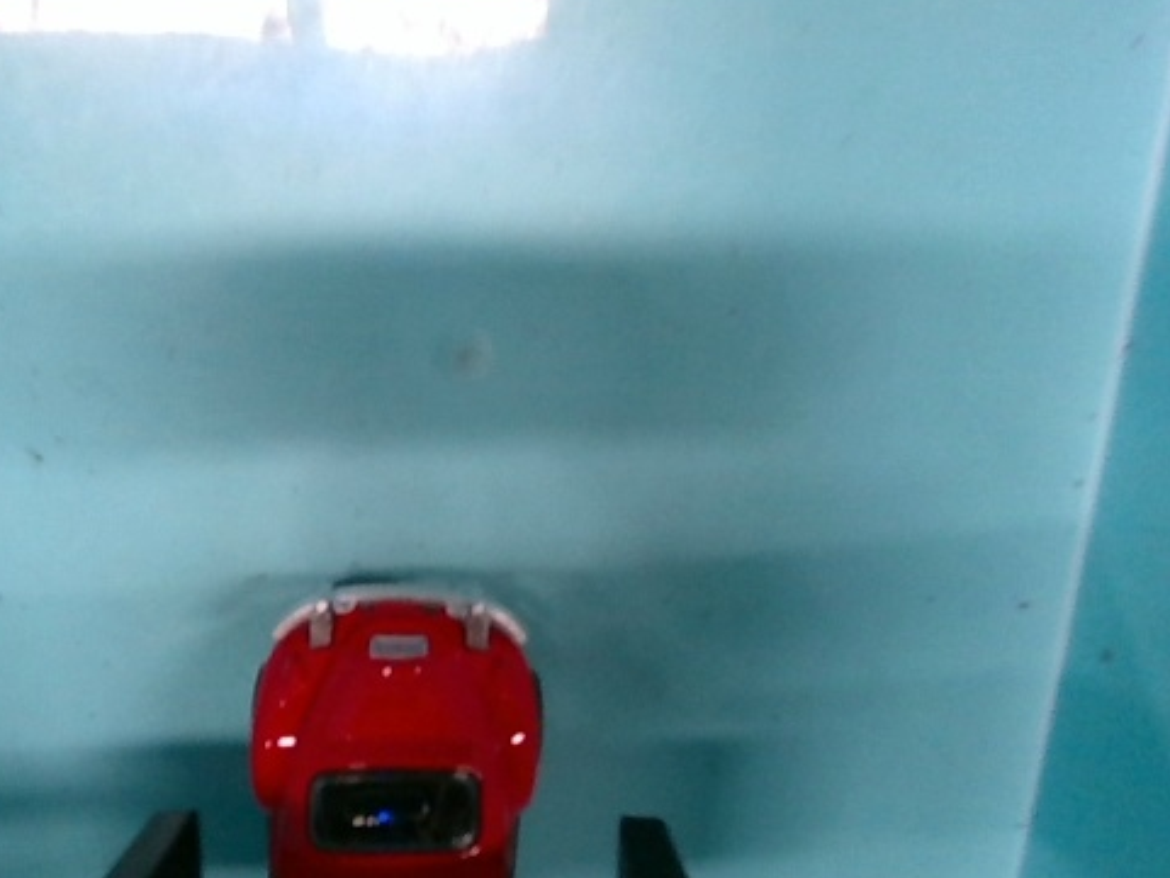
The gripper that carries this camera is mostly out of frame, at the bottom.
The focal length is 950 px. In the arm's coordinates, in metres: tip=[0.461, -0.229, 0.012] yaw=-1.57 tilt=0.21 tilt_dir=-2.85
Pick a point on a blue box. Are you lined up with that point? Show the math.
Blue box: at (713, 297)
Going straight down, the gripper lands at: (415, 859)
Gap right in the picture ≈ 0.050 m
Gap up in the picture ≈ 0.094 m
Picture right, in the arm's axes = (cos(yaw), sin(yaw)) = (cos(-1.57), sin(-1.57)) = (0.001, -1.000)
Picture up, in the arm's axes = (-sin(yaw), cos(yaw)) = (1.000, 0.001)
Move = gap right × picture right + gap up × picture up = 0.050 × (0.001, -1.000) + 0.094 × (1.000, 0.001) = (0.094, -0.050) m
New position = tip + move = (0.461, -0.229) + (0.094, -0.050) = (0.555, -0.279) m
Distance to move = √(0.094² + (-0.050)²) = 0.106 m
Lined up (within 0.02 m)? 0.106 ≥ 0.02, so no
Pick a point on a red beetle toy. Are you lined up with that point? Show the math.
Red beetle toy: at (395, 769)
Going straight down, the gripper lands at: (415, 859)
Gap right in the picture ≈ -0.002 m
Gap up in the picture ≈ 0.033 m
Picture right, in the arm's axes = (cos(yaw), sin(yaw)) = (cos(-1.57), sin(-1.57)) = (0.001, -1.000)
Picture up, in the arm's axes = (-sin(yaw), cos(yaw)) = (1.000, 0.001)
Move = gap right × picture right + gap up × picture up = -0.002 × (0.001, -1.000) + 0.033 × (1.000, 0.001) = (0.033, 0.002) m
New position = tip + move = (0.461, -0.229) + (0.033, 0.002) = (0.494, -0.227) m
Distance to move = √(0.033² + 0.002²) = 0.033 m
Lined up (within 0.02 m)? 0.033 ≥ 0.02, so no
